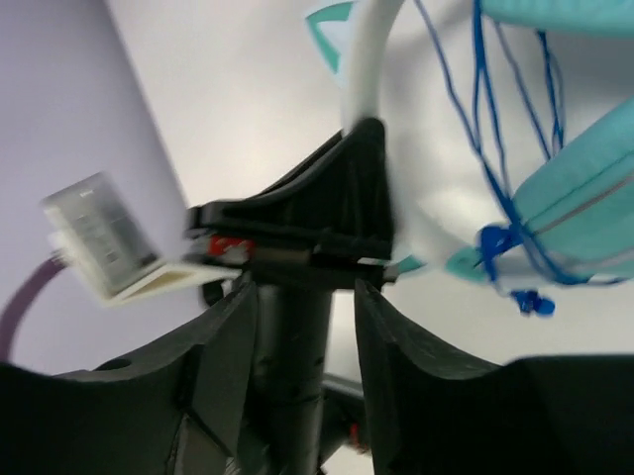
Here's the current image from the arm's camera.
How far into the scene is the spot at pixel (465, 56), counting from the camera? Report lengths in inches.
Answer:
9.5 in
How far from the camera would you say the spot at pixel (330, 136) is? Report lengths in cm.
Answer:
34.9 cm
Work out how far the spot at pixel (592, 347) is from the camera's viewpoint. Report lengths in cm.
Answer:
25.1 cm
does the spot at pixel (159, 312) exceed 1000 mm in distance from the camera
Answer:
no
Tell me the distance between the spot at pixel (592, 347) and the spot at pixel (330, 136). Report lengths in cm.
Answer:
25.3 cm
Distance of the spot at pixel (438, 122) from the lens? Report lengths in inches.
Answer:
10.7 in
